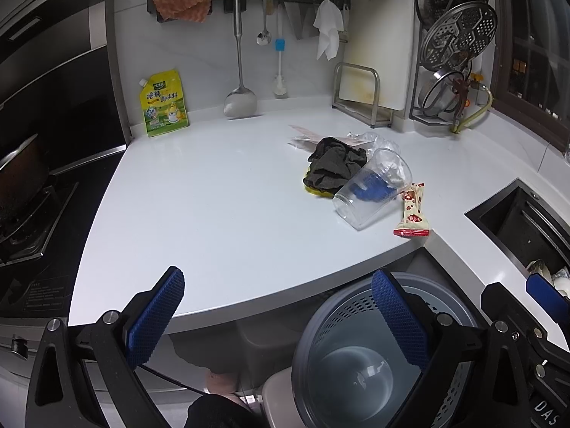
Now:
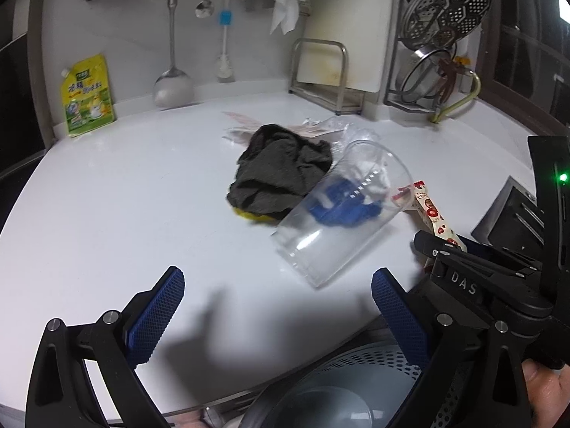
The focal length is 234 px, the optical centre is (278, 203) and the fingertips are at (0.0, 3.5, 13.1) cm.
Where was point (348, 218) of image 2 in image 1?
[376, 195]
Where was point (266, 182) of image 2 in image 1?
[329, 170]
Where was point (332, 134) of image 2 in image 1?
[366, 144]
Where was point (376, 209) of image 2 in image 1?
[394, 191]
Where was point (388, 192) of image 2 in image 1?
[403, 181]
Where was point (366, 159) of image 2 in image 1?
[388, 160]
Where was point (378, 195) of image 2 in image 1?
[396, 183]
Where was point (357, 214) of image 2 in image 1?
[383, 193]
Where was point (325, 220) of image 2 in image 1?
[362, 197]
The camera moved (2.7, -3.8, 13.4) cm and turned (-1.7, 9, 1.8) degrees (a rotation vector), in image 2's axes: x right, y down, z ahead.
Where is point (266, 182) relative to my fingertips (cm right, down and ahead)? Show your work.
In image 1: (329, 170)
Lens distortion: too large to triangulate
Depth ≈ 17.9 cm
Right of the camera = (x − centre x) × depth ÷ focal length = (266 − 278) × 17.9 ÷ 234 = -0.9 cm
Down from the camera = (y − centre y) × depth ÷ focal length = (182 − 203) × 17.9 ÷ 234 = -1.6 cm
From the fingertips = (right, down, depth) − fingertips = (-0.9, -1.6, 17.9) − (0.0, 3.5, 13.1) = (-0.9, -5.1, 4.8) cm
Between the fingers? no
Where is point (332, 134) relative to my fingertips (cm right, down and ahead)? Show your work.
In image 1: (366, 144)
Lens distortion: small
With the camera's turn undone = (366, 144) rotated by (1.7, -9, -1.8) degrees = (325, 137)
Shift in x = 325 − 332 = -7 px, too small to triangulate
Depth ≈ 23.6 cm
Right of the camera ≈ 5.7 cm
Down from the camera ≈ -7.3 cm
From the fingertips = (right, down, depth) − fingertips = (5.7, -7.3, 23.6) − (0.0, 3.5, 13.1) = (5.7, -10.8, 10.5) cm
Between the fingers? no
